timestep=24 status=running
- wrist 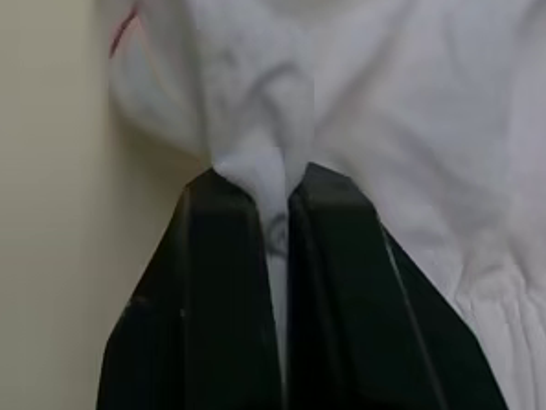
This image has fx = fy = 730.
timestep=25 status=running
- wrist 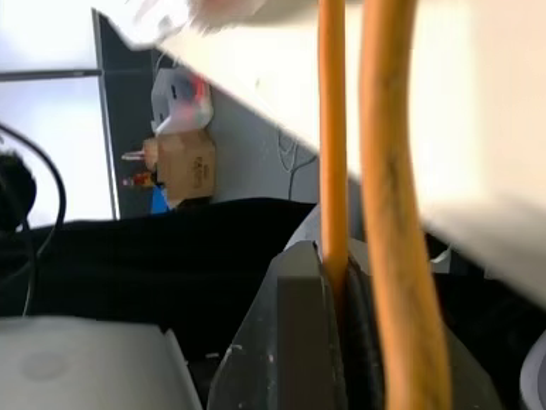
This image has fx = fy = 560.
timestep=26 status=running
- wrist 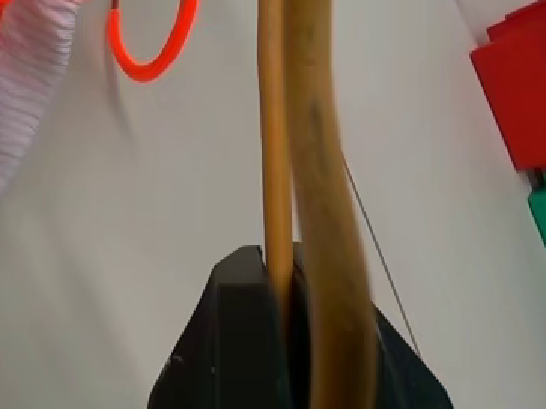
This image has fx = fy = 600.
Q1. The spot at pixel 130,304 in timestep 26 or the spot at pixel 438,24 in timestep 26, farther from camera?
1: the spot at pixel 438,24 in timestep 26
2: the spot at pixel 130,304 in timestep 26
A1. 1

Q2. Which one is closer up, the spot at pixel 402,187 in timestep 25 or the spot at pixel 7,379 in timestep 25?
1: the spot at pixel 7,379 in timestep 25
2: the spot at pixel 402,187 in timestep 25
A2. 2

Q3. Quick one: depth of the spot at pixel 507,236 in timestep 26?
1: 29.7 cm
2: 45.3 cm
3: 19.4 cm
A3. 2

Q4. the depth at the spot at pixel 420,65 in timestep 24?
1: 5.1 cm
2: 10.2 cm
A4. 2

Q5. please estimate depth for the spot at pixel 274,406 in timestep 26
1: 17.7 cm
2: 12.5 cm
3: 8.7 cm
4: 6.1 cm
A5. 4

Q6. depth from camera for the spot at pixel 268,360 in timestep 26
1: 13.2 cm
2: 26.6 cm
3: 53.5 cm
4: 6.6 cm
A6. 4

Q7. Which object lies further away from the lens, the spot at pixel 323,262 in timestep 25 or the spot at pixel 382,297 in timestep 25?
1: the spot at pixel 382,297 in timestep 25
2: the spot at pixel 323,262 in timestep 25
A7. 2

